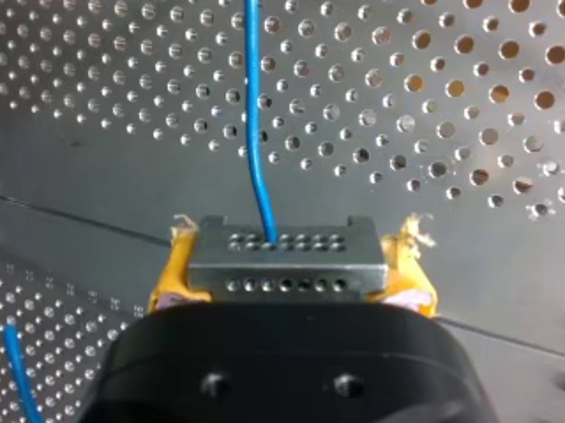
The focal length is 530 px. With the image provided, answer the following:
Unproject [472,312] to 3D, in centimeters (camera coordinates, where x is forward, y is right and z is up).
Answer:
(27.7, 10.0, -5.3)

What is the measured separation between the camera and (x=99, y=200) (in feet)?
1.180

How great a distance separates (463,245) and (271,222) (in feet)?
0.577

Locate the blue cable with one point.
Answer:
[256, 113]

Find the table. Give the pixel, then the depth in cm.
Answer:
(486, 133), 25.7 cm

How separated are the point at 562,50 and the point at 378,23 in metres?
0.084

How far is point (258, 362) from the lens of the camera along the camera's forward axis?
77 millimetres

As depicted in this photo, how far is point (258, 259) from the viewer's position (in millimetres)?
117

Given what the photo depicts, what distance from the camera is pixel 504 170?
25.6cm

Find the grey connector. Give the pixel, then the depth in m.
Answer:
(286, 252), 0.119 m

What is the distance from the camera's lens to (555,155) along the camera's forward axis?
0.809 ft

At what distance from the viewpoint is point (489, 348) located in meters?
0.277

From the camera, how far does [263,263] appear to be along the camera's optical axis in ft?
0.378

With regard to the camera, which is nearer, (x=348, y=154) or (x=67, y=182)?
(x=348, y=154)

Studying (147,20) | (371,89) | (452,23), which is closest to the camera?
(452,23)

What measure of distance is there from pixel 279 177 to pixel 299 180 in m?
0.012

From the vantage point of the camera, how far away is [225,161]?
1.036ft

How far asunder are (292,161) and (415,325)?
22.0 centimetres

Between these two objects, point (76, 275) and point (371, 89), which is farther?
point (76, 275)

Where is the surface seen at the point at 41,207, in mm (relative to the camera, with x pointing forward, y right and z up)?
(384, -174, 3)
